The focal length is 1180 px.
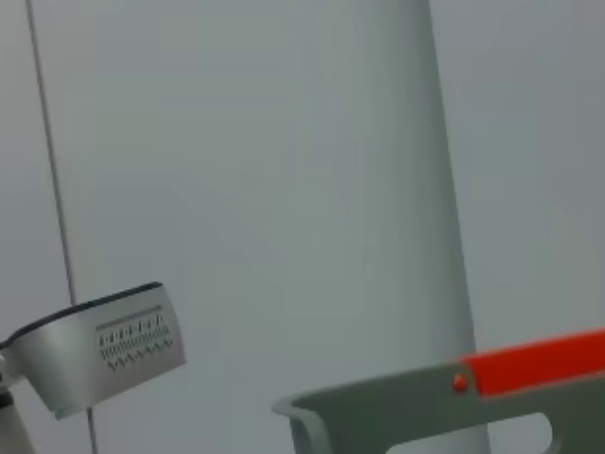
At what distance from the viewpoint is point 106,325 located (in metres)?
0.59

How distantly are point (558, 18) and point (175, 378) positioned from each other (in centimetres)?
39.1

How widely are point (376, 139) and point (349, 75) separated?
0.193ft

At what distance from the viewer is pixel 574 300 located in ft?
2.70

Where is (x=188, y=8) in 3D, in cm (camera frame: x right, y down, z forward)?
(-8.9, -17.1, 92.8)

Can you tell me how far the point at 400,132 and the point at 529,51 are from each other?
7.27 inches

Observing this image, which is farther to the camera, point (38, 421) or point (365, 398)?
point (38, 421)

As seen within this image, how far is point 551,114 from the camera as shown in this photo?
0.83 metres

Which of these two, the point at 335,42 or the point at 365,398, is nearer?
the point at 365,398

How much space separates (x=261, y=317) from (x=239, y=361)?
38mm

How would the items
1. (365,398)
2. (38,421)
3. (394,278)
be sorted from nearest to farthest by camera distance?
(365,398)
(38,421)
(394,278)

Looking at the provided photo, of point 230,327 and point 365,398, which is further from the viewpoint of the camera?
point 230,327

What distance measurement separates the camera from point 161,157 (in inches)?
36.03

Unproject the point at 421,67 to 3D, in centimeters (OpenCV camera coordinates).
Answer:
(10.2, -13.7, 101.5)

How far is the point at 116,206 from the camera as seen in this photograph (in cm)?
89.9

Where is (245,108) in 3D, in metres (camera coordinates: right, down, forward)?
(-0.045, -0.095, 0.946)

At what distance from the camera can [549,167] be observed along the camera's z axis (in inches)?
32.98

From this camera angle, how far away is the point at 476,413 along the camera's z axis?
0.66 metres

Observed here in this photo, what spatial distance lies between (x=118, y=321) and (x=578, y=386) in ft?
0.87

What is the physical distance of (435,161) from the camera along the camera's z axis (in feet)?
3.34

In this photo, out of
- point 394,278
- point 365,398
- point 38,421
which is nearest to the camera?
point 365,398

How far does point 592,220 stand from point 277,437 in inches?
12.44

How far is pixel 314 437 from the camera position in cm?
52.9
